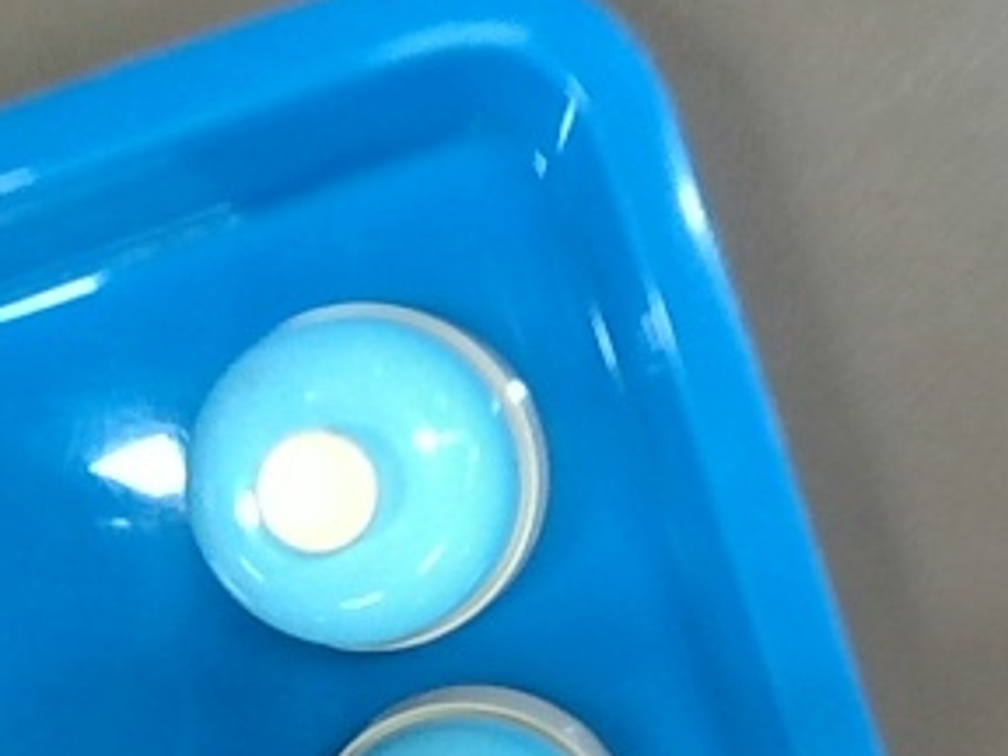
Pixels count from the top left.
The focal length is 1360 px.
- For a two-finger grasp, how wide is the light blue dome-shaped bell at (369,449)?
A: 30 millimeters B: 61 millimeters C: 42 millimeters D: 87 millimeters
- B
- Give me the range from the camera to the light blue dome-shaped bell at (369,449).
A: 224 millimeters B: 424 millimeters
- A
